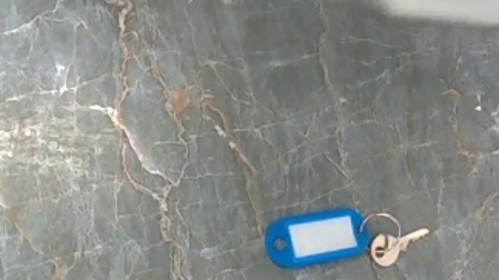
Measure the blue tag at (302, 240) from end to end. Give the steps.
True size ≈ 4.6 cm
Edges: (265, 248), (363, 228)
Size in the image = √((363 − 265)² + (248 − 228)²) = 100 px
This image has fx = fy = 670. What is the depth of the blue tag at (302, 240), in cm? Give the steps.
Depth = focal length × true size ÷ size in the image = 670 × 4.6 ÷ 100 = 30.8 cm
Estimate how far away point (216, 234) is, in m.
0.278
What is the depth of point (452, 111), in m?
0.328
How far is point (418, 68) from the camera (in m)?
0.325
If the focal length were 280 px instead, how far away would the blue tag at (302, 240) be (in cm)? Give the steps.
Depth = focal length × true size ÷ size in the image = 280 × 4.6 ÷ 100 = 12.9 cm
